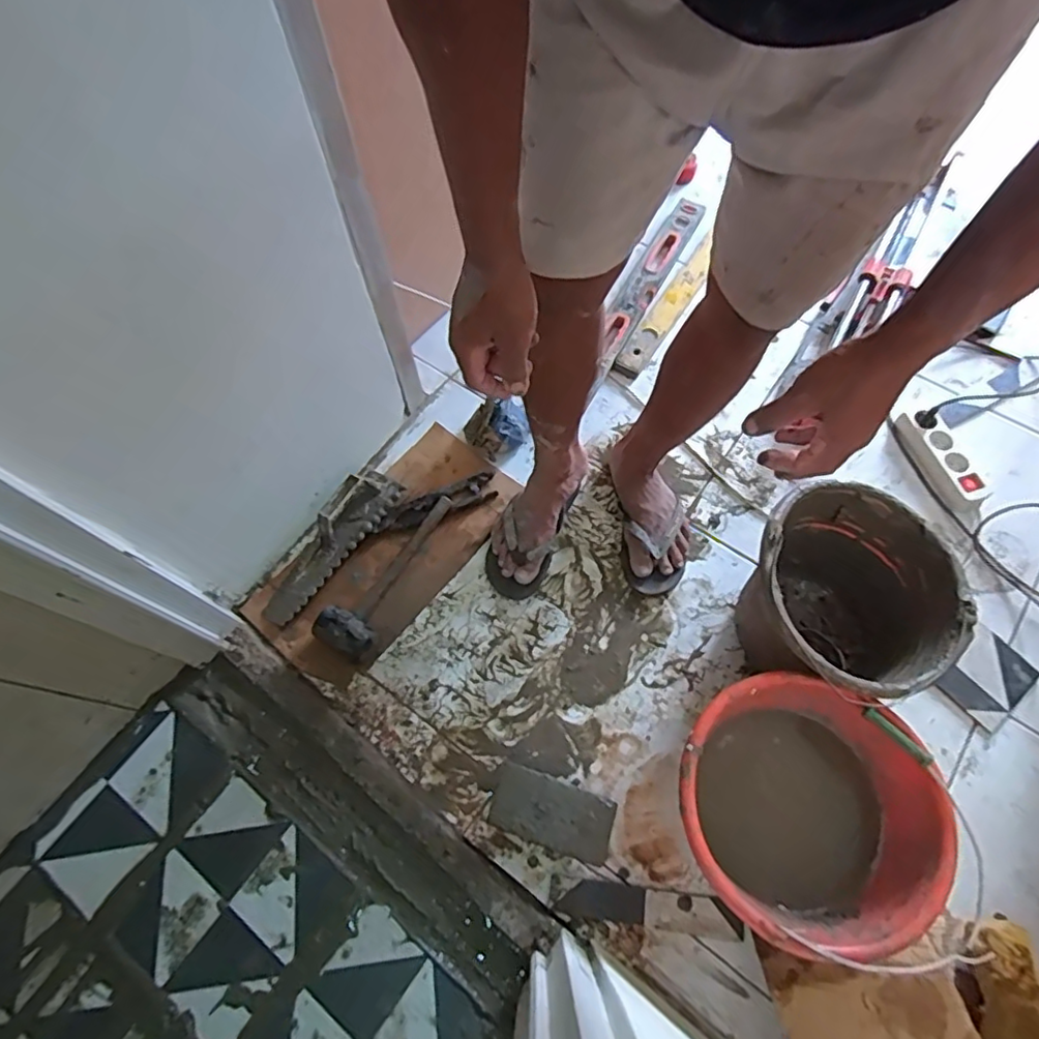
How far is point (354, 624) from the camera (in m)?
0.933
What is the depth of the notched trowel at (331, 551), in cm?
98.5
